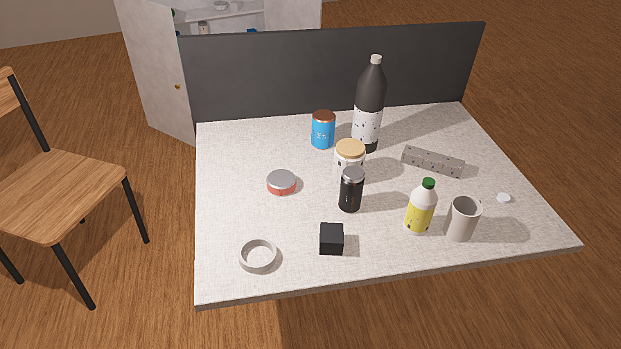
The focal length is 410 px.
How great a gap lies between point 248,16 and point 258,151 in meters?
1.79

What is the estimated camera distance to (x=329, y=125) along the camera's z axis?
1.26 meters

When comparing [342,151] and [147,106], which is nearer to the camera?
[342,151]

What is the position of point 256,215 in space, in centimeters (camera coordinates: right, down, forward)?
(-14.4, 11.0, 110.1)

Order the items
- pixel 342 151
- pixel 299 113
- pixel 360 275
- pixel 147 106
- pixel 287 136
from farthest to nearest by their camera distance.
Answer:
1. pixel 147 106
2. pixel 299 113
3. pixel 287 136
4. pixel 342 151
5. pixel 360 275

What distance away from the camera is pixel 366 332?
5.565ft

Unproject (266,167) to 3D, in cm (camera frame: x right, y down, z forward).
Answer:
(-13.4, -2.2, 125.2)

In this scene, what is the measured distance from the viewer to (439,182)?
122.4cm

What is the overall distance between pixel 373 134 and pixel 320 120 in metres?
0.17

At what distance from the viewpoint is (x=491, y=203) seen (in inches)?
45.86

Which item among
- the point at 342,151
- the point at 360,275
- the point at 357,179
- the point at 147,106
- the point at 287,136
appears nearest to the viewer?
the point at 360,275

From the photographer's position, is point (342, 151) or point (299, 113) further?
point (299, 113)

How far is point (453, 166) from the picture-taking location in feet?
4.00

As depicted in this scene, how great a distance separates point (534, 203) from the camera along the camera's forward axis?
117.0cm

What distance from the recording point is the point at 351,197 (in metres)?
1.07

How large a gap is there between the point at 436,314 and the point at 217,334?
926 millimetres

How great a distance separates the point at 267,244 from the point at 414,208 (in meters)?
0.37

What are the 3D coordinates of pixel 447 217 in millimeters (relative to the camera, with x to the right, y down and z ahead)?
(348, 110, 1048)

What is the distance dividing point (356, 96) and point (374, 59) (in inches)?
5.00

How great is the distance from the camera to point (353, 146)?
1.15 m

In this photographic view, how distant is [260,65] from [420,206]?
684 millimetres

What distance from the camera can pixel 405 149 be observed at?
1.27 m

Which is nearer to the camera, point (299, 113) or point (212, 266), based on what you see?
point (212, 266)
